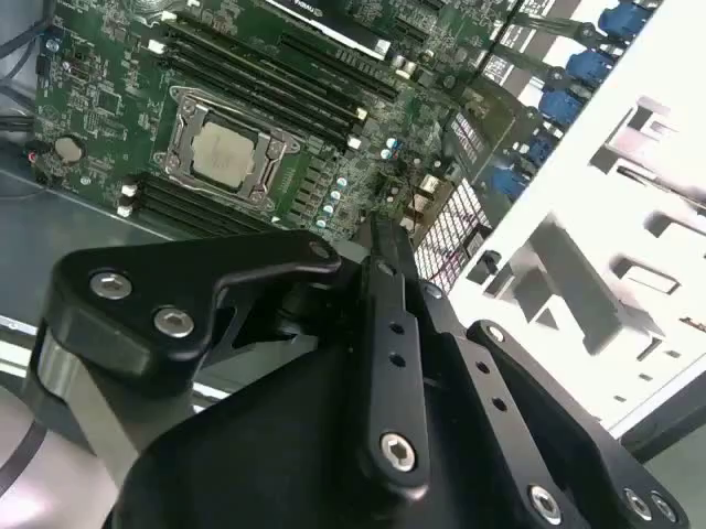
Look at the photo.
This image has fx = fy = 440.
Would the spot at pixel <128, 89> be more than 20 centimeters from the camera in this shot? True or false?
True.

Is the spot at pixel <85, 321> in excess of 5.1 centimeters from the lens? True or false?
True.

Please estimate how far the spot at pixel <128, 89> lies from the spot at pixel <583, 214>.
37.7 centimeters.

